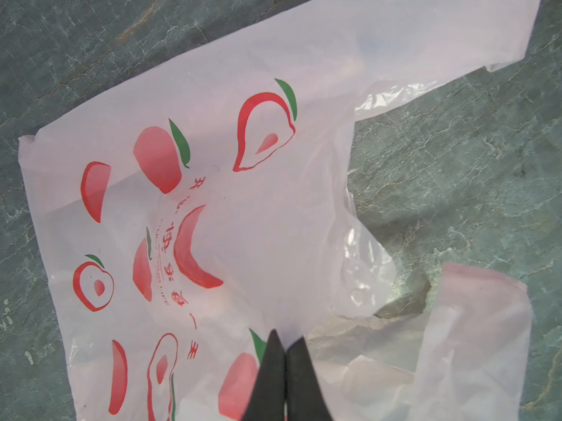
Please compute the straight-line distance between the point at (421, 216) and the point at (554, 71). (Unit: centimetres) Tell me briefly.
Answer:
Measured point to point, the point at (421, 216) and the point at (554, 71) are 17.7 cm apart.
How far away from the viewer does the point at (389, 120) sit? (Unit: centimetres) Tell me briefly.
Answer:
The range from the camera to the point at (389, 120) is 24.4 cm.
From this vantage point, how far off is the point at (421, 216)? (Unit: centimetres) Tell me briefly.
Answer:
The range from the camera to the point at (421, 216) is 24.7 cm.
